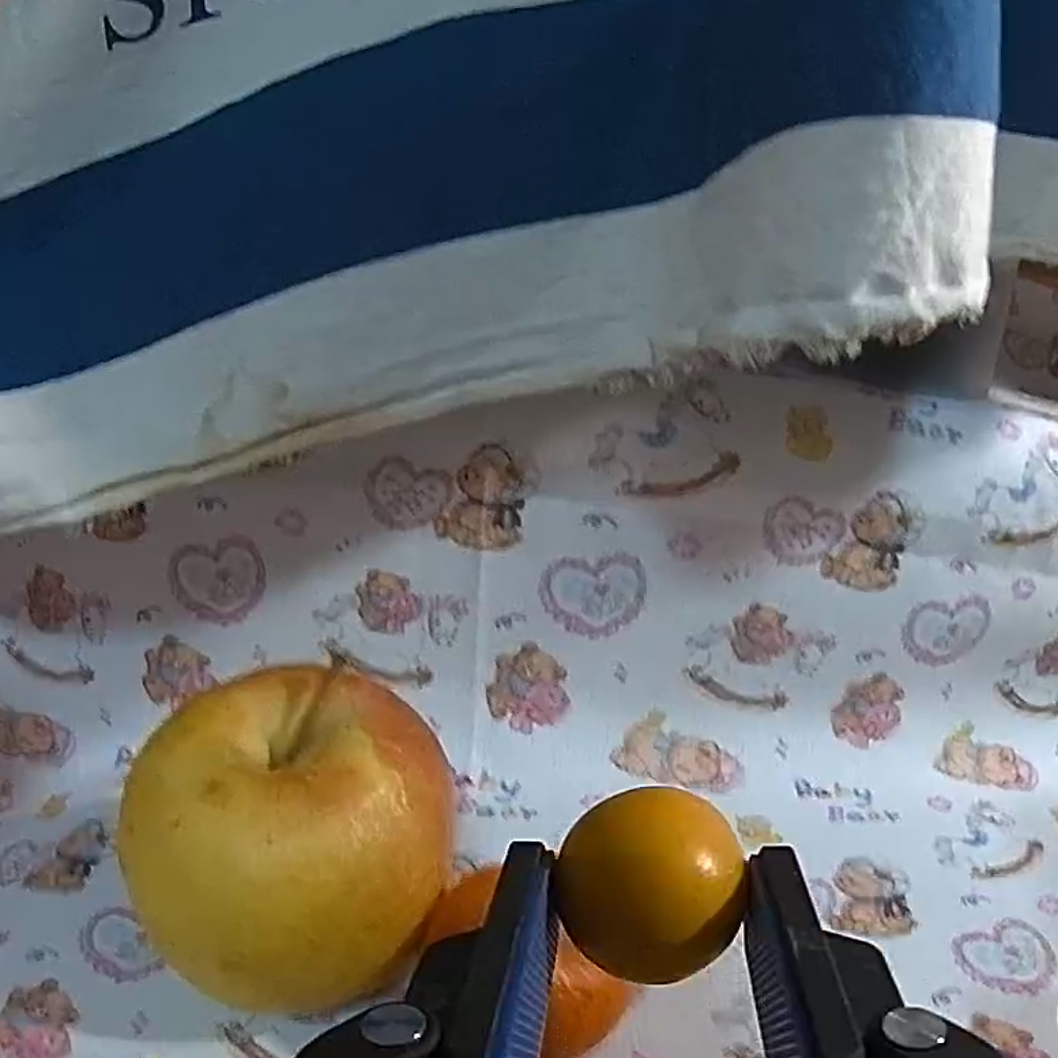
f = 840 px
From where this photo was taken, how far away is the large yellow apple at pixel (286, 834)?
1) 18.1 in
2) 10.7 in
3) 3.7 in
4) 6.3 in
4
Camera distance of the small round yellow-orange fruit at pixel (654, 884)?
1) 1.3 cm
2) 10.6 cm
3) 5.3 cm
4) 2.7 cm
2
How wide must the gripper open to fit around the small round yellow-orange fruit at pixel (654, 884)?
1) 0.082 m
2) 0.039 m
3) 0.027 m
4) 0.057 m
3
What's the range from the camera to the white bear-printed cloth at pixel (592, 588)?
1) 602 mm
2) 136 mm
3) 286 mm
3
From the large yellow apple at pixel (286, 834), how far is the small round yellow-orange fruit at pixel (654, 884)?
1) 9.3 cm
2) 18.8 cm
1
